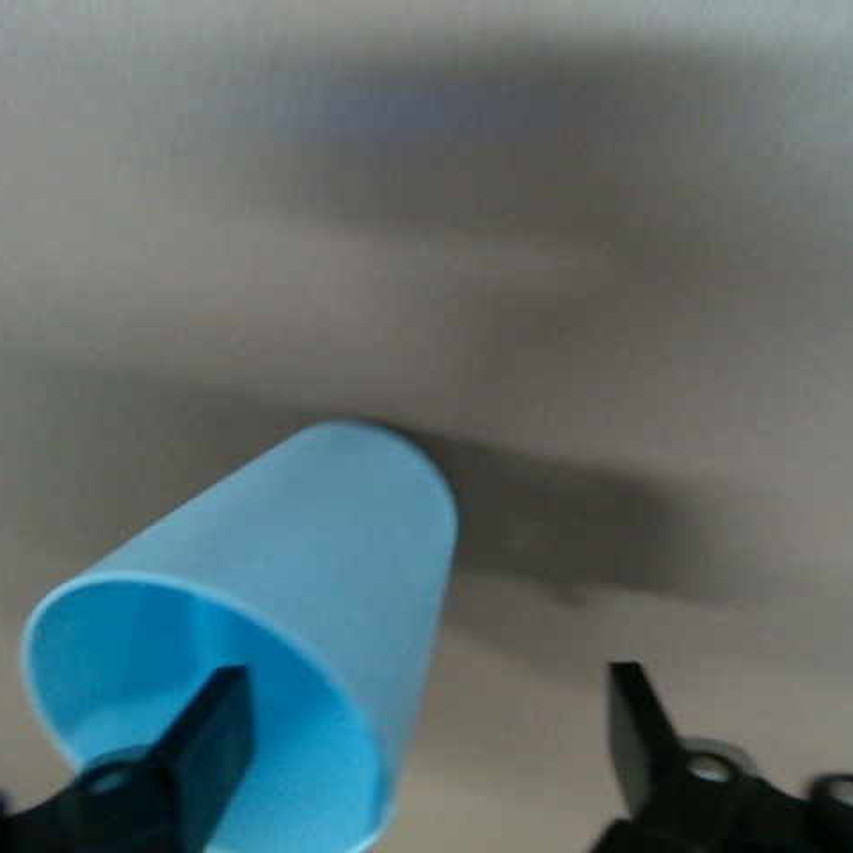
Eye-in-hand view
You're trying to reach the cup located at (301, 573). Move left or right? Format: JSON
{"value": "left"}
